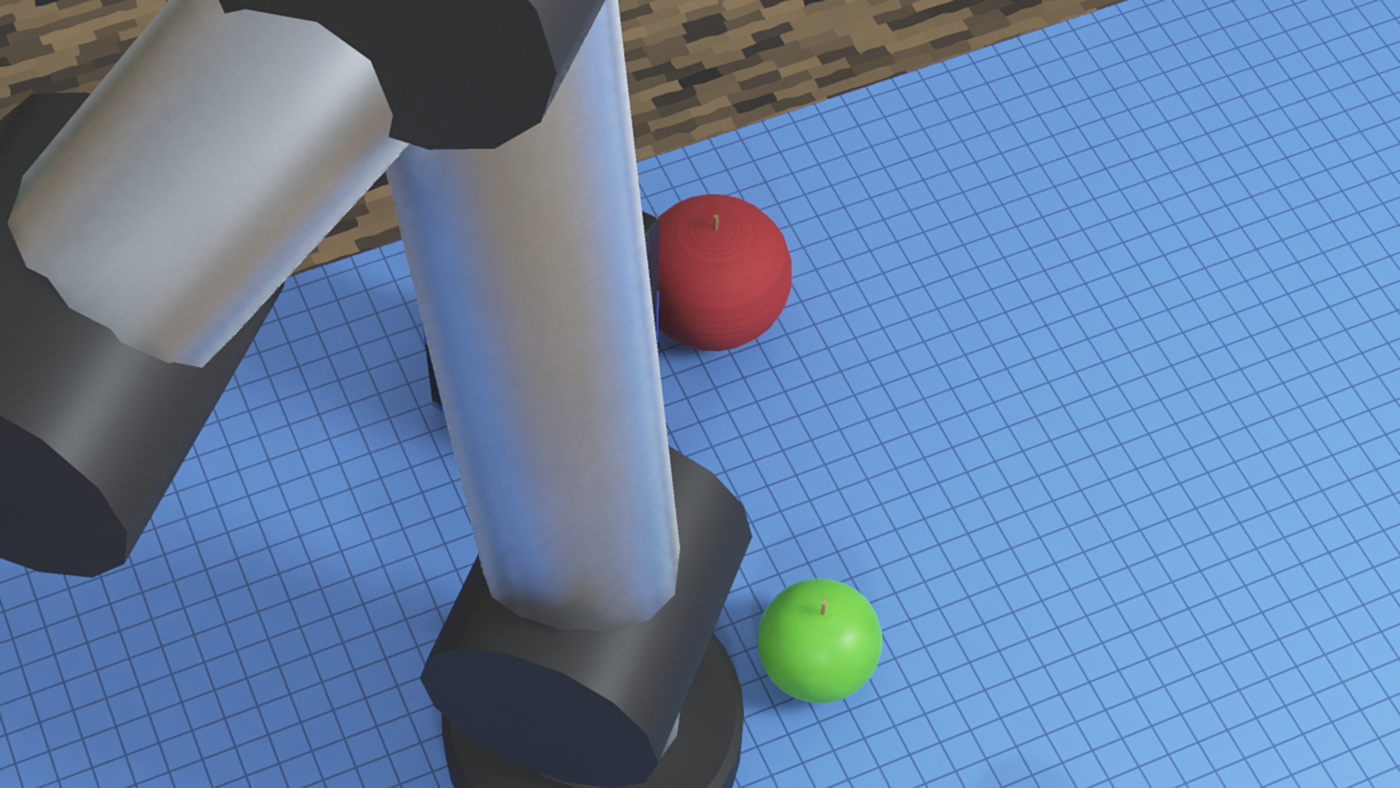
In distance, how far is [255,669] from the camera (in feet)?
3.933

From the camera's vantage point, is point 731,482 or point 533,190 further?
point 731,482

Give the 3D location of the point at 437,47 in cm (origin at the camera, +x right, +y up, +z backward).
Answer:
(-7.4, 9.7, -69.2)

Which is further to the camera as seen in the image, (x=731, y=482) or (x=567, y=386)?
(x=731, y=482)

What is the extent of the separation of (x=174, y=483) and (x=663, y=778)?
1.013 feet

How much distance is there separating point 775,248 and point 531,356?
434mm

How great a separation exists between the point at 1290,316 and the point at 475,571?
1.692ft

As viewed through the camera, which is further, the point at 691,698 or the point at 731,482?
the point at 731,482

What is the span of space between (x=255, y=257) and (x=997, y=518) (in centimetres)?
59.0

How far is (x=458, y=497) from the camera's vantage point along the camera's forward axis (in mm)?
1255

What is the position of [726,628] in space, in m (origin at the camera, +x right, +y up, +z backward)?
(0.013, -0.116, -1.217)

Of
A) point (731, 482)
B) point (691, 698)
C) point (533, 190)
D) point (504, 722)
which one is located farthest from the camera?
point (731, 482)

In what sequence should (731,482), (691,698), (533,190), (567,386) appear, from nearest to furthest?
(533,190) → (567,386) → (691,698) → (731,482)

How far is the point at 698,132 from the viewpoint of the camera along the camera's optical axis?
101.77 inches

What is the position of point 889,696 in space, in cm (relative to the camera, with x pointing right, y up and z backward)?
(9.2, -14.7, -119.8)

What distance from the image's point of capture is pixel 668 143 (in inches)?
101.42

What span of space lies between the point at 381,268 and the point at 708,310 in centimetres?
19.5

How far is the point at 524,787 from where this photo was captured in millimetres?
1130

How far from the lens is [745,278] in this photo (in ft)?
4.109

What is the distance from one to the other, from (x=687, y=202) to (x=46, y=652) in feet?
1.288

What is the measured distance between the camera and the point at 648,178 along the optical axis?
1371mm

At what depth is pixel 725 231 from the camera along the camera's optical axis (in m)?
1.257

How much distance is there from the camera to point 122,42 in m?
2.636
